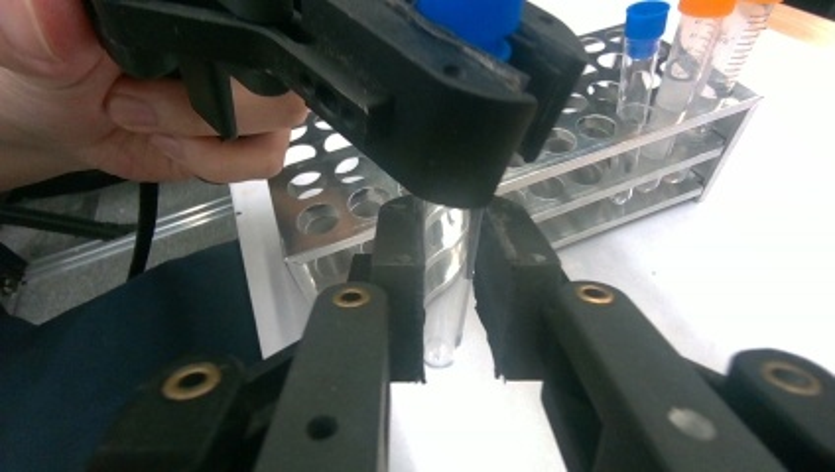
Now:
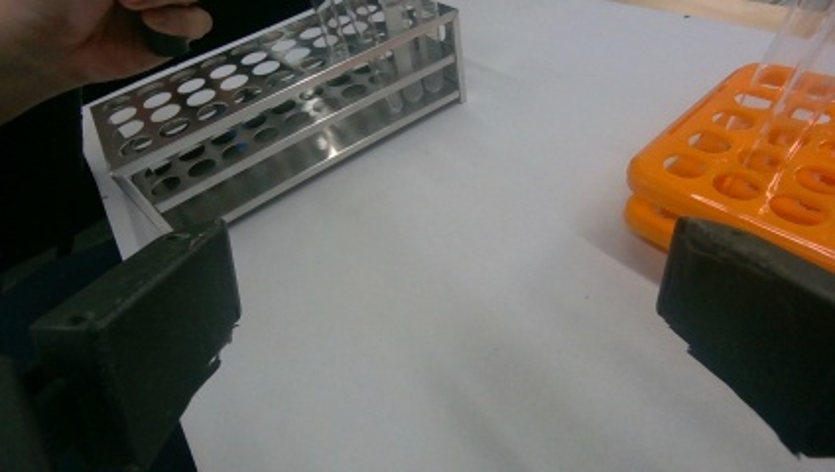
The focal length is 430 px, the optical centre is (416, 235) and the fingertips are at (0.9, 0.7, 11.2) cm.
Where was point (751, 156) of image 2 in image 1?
out of view
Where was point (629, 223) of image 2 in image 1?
out of view
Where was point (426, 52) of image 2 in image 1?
[688, 140]
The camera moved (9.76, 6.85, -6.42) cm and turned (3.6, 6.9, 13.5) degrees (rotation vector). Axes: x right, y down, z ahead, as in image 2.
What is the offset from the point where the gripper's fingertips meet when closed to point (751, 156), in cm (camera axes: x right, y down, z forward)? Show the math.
Match in image 1: out of view, so can't triangulate
Depth by eye ≈ 19.2 cm
Right of the camera ≈ 15.1 cm
Down from the camera ≈ -3.6 cm
From the fingertips = (right, down, depth) − fingertips = (15.1, -3.6, 19.2) − (0.9, 0.7, 11.2) = (14.2, -4.3, 8.0) cm
Between the fingers? no
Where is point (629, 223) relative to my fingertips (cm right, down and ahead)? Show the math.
Match in image 1: out of view, so can't triangulate
Depth by eye ≈ 22.1 cm
Right of the camera = (x − centre x) × depth / focal length = (629 − 416) × 22.1 / 430 = 10.9 cm
Down from the camera = (y − centre y) × depth / focal length = (223 − 235) × 22.1 / 430 = -0.6 cm
From the fingertips = (right, down, depth) − fingertips = (10.9, -0.6, 22.1) − (0.9, 0.7, 11.2) = (10.0, -1.3, 10.9) cm
Between the fingers? no
